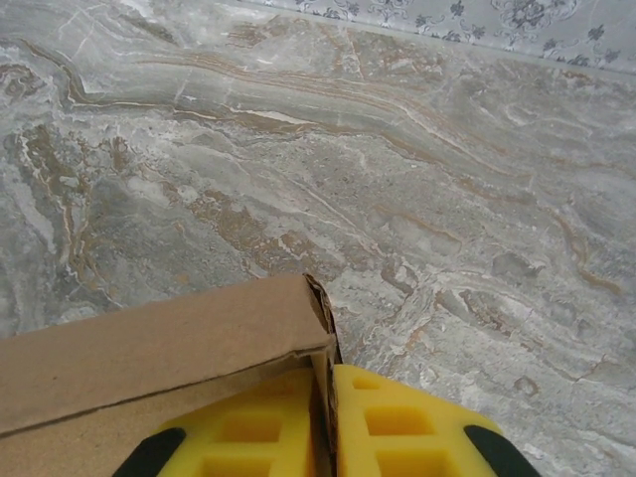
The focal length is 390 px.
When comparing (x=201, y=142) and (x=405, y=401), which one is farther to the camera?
(x=201, y=142)

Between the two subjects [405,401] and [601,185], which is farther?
[601,185]

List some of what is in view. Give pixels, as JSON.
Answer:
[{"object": "paper box", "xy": [150, 352]}]

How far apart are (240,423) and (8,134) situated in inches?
14.04

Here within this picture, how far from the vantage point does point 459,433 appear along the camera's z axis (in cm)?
6.1

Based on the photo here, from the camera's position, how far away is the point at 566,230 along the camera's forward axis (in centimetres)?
27.9

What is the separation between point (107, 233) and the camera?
11.08 inches

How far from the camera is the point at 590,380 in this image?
24.5 centimetres

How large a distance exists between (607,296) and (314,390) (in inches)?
10.64

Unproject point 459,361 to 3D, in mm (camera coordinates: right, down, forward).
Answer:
(91, 79, 250)

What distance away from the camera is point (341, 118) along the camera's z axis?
31.3 cm

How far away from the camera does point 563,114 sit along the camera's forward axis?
1.028 ft

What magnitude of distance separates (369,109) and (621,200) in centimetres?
20.3

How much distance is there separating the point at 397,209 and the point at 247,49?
195mm

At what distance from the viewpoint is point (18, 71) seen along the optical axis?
33.2 centimetres

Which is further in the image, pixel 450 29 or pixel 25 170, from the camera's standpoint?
pixel 450 29

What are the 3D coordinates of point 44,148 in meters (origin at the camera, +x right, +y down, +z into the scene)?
(-0.219, -0.072, 0.306)

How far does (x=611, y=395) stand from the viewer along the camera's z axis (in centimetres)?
24.2
